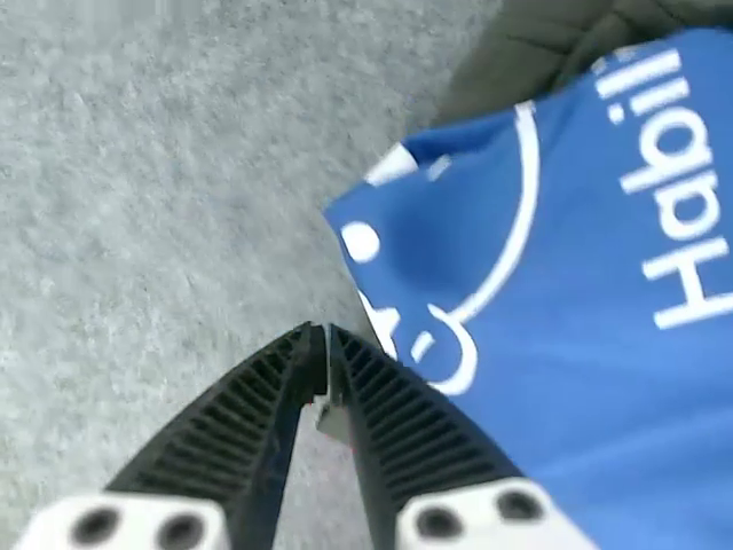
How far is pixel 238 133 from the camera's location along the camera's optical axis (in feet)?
0.608

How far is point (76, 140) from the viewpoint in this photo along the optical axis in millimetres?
194

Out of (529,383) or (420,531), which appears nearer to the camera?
(420,531)

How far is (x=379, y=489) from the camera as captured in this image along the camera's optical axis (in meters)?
0.085

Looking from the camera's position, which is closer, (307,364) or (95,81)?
(307,364)

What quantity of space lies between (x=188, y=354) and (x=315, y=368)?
0.354 ft

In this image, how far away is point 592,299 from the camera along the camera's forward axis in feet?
0.417

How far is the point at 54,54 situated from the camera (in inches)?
7.29

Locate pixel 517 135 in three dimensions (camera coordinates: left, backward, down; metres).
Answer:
(-0.039, -0.129, -0.033)

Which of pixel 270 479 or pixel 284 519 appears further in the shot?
pixel 284 519

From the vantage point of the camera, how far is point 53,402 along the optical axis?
23.2 centimetres

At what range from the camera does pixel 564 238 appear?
0.420 ft

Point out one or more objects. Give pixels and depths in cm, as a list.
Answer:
- dark olive garment (538,47): 14.0 cm

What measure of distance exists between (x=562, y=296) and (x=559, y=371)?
0.066ft

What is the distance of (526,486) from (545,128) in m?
0.084

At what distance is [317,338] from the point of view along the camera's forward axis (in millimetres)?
128

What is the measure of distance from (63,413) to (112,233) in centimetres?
9.2

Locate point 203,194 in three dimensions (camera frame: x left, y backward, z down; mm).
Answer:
(58, -193, -27)
